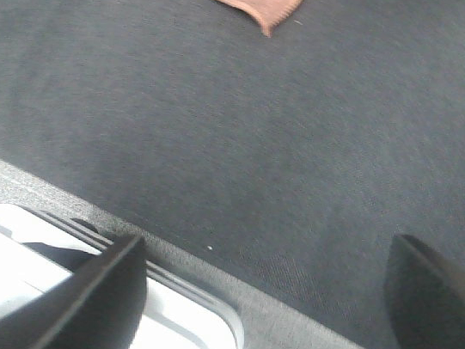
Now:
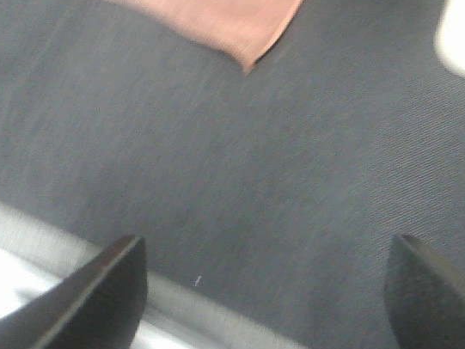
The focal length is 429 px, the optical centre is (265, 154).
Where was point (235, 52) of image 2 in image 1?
[253, 12]
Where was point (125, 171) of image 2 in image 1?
[138, 135]
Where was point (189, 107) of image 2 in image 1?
[204, 70]
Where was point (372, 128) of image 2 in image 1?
[394, 101]
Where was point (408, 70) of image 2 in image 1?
[436, 41]
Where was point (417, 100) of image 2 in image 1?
[443, 73]
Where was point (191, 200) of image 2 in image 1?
[204, 169]
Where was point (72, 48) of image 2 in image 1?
[81, 1]
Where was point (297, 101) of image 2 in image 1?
[318, 69]
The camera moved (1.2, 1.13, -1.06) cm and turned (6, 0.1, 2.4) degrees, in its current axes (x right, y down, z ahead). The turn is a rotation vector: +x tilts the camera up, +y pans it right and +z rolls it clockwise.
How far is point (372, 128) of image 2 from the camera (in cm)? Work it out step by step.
Match in image 1: (394, 101)
Lens distortion: small
Without the rotation = (394, 101) rotated by (-6, -0.1, -2.4) degrees = (391, 141)
Shift in x = 391 - 372 = 19 px
Pixels from centre = 391 - 265 = 126 px
Depth = (focal length × move right - pixels from centre × move ahead) / shift = (429 × 1.2 - 126 × (-1.06)) / 19 = (514.8 - (-133.56)) / 19 = 648.36 / 19 = 34.1 cm
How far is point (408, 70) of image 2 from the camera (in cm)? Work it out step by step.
Match in image 1: (436, 41)
Lens distortion: small
Without the rotation = (436, 41) rotated by (-6, -0.1, -2.4) degrees = (427, 81)
Shift in x = 427 - 408 = 19 px
Pixels from centre = 427 - 265 = 162 px
Depth = (focal length × move right - pixels from centre × move ahead) / shift = (429 × 1.2 - 162 × (-1.06)) / 19 = (514.8 - (-171.72)) / 19 = 686.52 / 19 = 36.1 cm
